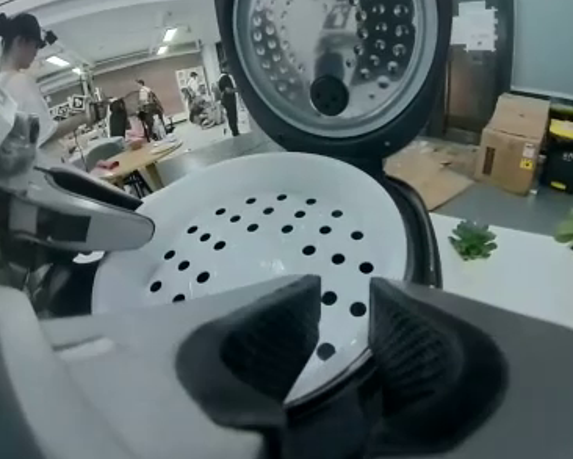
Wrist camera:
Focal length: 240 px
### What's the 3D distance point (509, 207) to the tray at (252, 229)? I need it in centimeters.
193

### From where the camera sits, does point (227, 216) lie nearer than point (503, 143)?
Yes

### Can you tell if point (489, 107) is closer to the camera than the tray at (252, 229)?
No

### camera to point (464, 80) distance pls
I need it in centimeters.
171

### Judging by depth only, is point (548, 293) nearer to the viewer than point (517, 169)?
Yes

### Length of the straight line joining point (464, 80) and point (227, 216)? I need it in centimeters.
289

